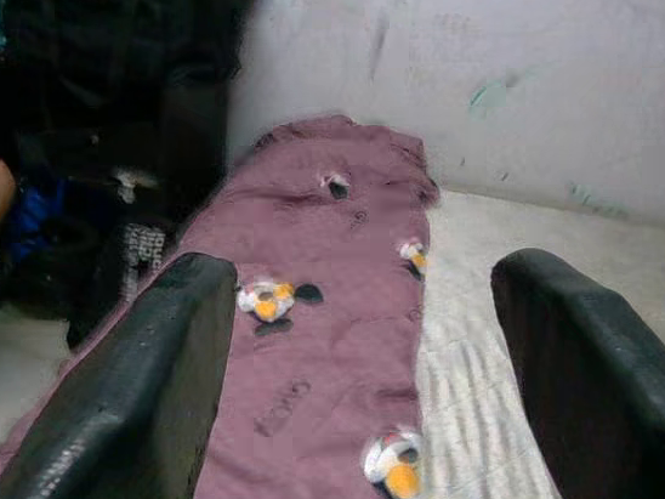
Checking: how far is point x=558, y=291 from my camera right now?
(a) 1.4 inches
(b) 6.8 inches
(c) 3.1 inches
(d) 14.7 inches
(c) 3.1 inches
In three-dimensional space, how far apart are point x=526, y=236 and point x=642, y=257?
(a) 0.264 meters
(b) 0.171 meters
(a) 0.264 meters
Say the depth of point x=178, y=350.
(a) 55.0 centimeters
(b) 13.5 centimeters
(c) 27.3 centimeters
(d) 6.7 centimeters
(d) 6.7 centimeters
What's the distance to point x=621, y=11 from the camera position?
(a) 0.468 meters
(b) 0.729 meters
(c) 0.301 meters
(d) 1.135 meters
(d) 1.135 meters
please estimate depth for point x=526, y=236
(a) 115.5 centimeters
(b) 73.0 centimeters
(a) 115.5 centimeters
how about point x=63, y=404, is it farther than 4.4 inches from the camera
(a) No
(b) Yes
(a) No
